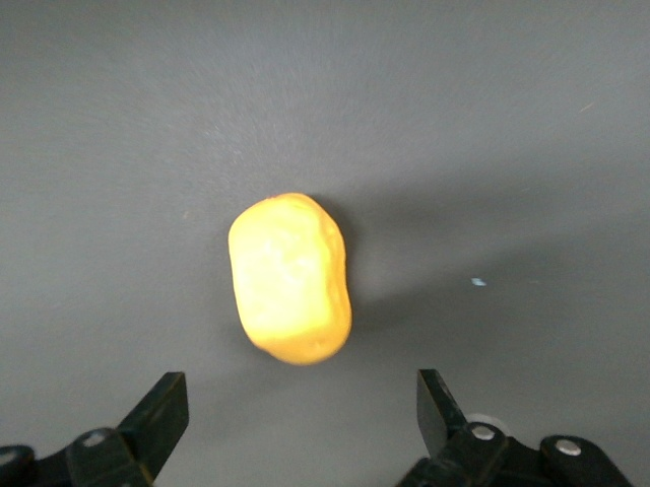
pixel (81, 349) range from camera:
0.253 m.
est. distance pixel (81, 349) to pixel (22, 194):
0.103 m.
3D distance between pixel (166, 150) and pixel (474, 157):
0.178 m.
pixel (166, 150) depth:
0.228 m.
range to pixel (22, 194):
0.234 m.
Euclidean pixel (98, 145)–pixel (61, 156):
0.024 m.
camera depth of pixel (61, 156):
0.230 m.
